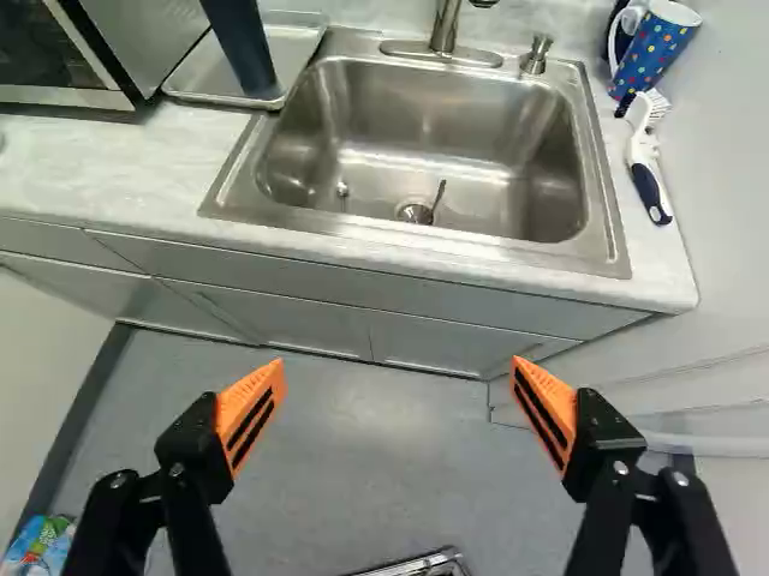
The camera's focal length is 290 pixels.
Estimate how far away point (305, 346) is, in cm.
93.6
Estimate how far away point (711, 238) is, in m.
0.346
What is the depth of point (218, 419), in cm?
12.1
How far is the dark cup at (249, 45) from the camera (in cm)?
44.5
